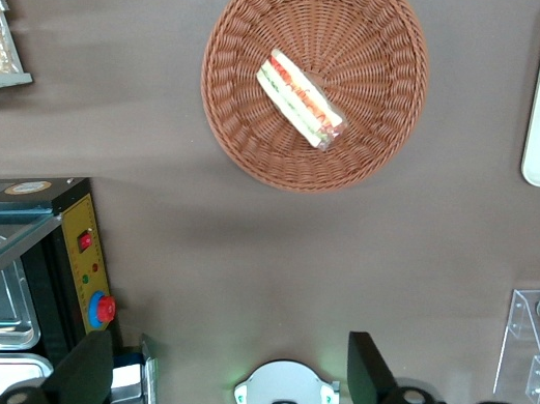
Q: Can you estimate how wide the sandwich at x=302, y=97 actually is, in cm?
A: 5.1 centimeters
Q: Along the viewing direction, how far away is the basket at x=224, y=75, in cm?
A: 54.7 centimeters
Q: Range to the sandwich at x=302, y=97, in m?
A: 0.493 meters
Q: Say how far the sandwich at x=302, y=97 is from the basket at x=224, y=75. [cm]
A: 12.3 centimeters
